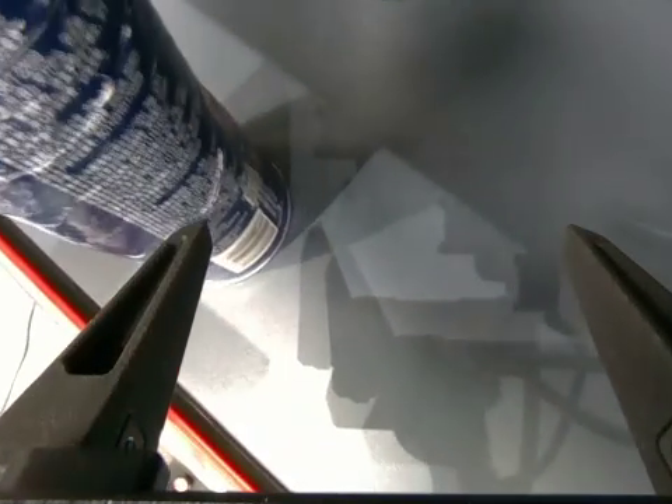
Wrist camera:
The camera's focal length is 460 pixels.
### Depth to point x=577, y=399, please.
The camera is 19.3 cm from point x=577, y=399.

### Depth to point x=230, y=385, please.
The camera is 20.6 cm from point x=230, y=385.

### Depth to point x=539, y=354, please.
The camera is 19.8 cm from point x=539, y=354.

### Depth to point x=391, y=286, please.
The camera is 21.1 cm from point x=391, y=286.

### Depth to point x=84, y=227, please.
The camera is 11.9 cm from point x=84, y=227.

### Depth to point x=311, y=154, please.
The camera is 23.1 cm from point x=311, y=154.

